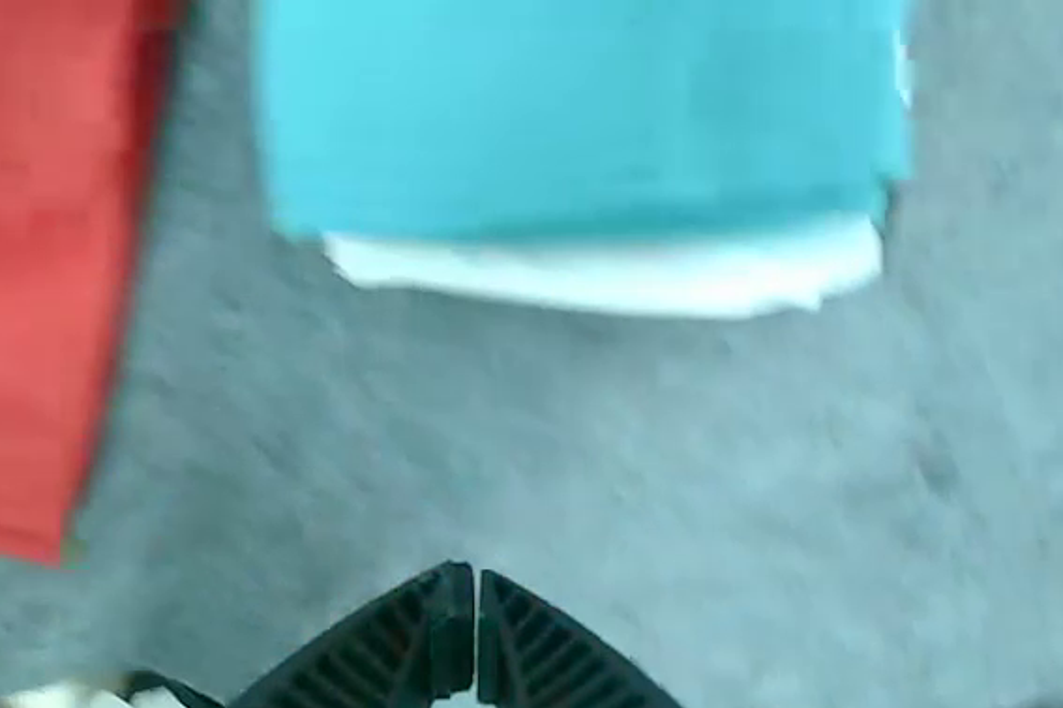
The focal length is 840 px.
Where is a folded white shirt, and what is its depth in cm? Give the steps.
Position in the image: (604, 276)
Endpoints: (353, 284), (881, 261)
Size in the image = √((881 − 353)² + (284 − 261)²) = 529 px
Physical size ≈ 14.2 cm
Distance from the camera = focal length × physical size / size in the image = 840 × 14.2 / 529 = 22.5 cm
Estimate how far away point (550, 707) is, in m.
0.099
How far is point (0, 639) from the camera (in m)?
0.243
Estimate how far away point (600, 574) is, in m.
0.275
